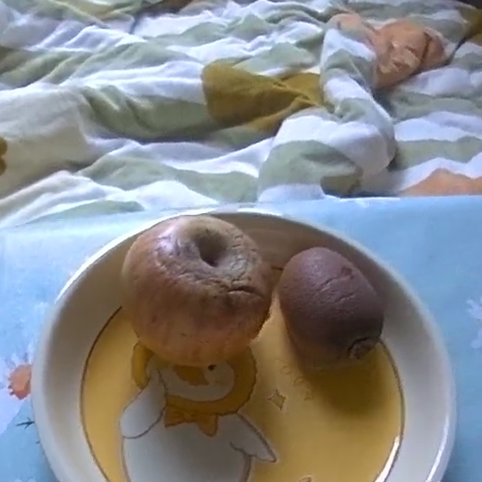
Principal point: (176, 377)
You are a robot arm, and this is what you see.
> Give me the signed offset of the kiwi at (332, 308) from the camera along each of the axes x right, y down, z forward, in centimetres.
(7.5, -0.8, 26.1)
